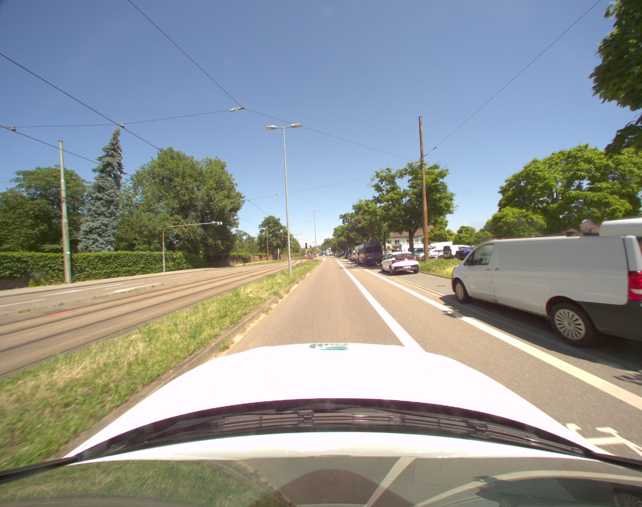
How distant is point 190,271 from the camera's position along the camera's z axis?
30.1 m

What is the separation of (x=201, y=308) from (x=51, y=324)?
4063mm

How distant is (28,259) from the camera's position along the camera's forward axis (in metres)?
15.8

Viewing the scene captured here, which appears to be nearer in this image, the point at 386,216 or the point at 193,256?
the point at 386,216

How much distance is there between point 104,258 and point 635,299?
29.9 m

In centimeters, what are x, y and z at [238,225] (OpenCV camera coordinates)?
(-1394, -415, 3861)

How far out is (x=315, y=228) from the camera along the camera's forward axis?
1897 inches

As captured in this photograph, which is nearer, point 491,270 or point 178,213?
point 491,270

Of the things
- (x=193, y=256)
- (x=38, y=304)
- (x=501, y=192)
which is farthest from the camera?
(x=501, y=192)

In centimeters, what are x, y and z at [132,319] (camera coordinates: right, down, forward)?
(-539, 185, 671)

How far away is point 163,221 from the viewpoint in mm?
29593

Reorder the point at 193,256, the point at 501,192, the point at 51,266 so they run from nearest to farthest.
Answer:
the point at 51,266, the point at 193,256, the point at 501,192

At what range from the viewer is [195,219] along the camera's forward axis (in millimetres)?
34180

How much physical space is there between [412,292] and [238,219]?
34.6 metres

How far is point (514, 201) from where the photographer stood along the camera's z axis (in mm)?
34866

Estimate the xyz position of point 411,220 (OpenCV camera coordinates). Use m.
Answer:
(6.93, -2.51, 19.42)

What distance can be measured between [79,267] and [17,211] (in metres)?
11.1

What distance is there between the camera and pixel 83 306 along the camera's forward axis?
9241 mm

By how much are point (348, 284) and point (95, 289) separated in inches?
625

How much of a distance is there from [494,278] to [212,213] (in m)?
35.8

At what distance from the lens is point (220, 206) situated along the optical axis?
110 ft

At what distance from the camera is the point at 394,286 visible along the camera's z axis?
10806 mm

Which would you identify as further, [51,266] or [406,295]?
[51,266]
